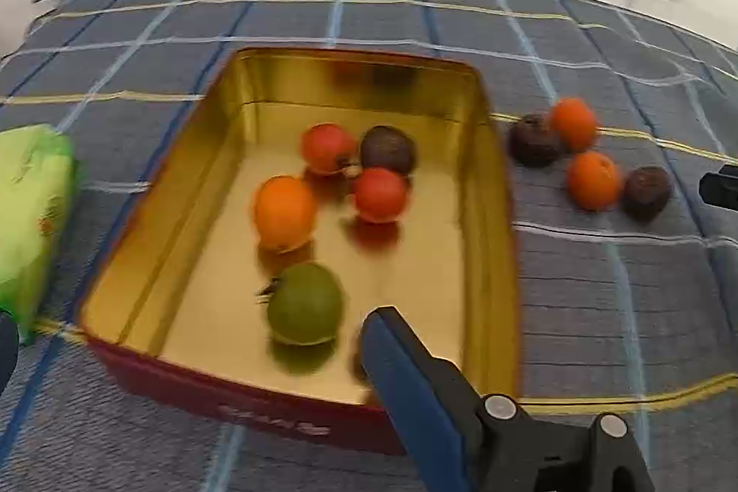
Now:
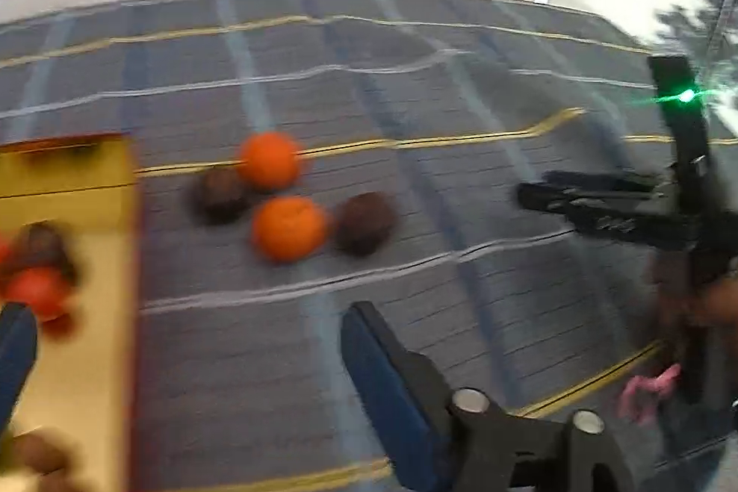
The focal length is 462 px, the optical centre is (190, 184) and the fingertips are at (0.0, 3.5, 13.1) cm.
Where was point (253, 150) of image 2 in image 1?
[564, 109]
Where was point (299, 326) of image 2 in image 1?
[603, 266]
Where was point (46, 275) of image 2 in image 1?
[393, 177]
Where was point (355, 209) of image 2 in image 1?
[643, 176]
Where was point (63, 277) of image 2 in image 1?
[404, 183]
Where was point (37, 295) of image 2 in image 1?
[388, 193]
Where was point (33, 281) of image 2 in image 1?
[383, 180]
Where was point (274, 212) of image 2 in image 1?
[587, 163]
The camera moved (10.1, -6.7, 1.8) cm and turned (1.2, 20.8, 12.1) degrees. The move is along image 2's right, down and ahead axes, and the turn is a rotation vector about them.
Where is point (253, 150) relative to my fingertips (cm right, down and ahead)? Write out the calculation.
Same point in image 1: (564, 109)
Lens distortion: too large to triangulate
Depth ≈ 29.2 cm
Right of the camera = (x − centre x) × depth / focal length = (253 − 190) × 29.2 / 462 = 4.0 cm
Down from the camera = (y − centre y) × depth / focal length = (150 − 184) × 29.2 / 462 = -2.1 cm
Offset = (right, down, depth) − fingertips = (4.0, -2.1, 29.2) − (0.0, 3.5, 13.1) = (4.0, -5.6, 16.1) cm
Would the fingertips close on that exact spot? no
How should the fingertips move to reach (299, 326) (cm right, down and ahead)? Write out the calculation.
Same point in image 1: (603, 266)
Lens distortion: too large to triangulate
Depth ≈ 23.4 cm
Right of the camera ≈ 5.9 cm
Down from the camera ≈ 7.6 cm
Offset = (right, down, depth) − fingertips = (5.9, 7.6, 23.4) − (0.0, 3.5, 13.1) = (5.9, 4.1, 10.3) cm
Would the fingertips close on that exact spot? no
